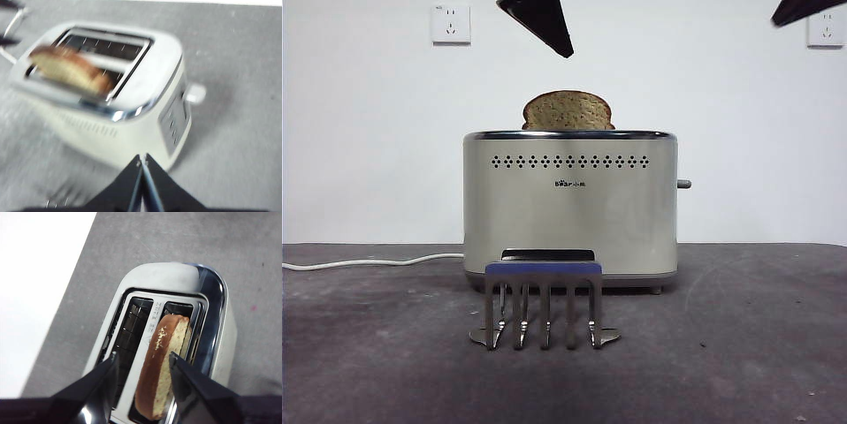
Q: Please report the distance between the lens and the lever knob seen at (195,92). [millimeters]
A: 319 mm
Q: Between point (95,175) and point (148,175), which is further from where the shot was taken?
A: point (95,175)
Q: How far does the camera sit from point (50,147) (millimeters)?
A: 489 mm
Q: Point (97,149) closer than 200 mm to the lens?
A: no
